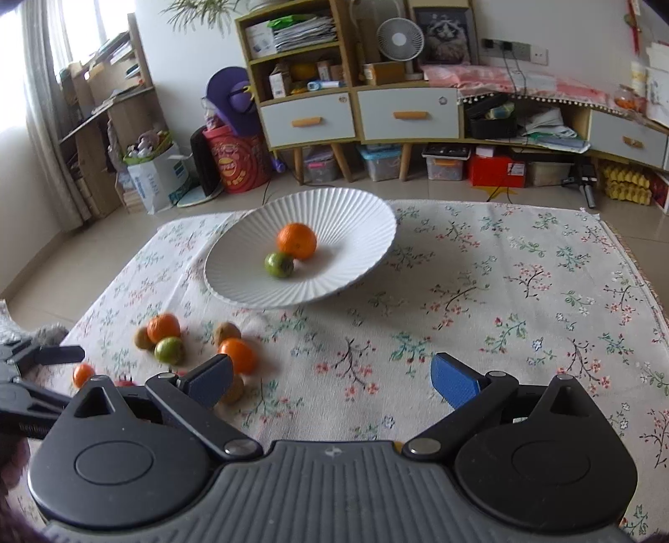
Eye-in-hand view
Could you tell me the width of the orange fruit at (296, 240)? Tell me briefly. -> Somewhere near 0.044 m.
How far is the smaller tomato at (84, 370) from the green fruit at (279, 265)? Tell me briefly. -> Estimated: 0.261 m.
Range to the white ribbed plate at (354, 225)? Tell me briefly. -> It's about 0.350 m away.
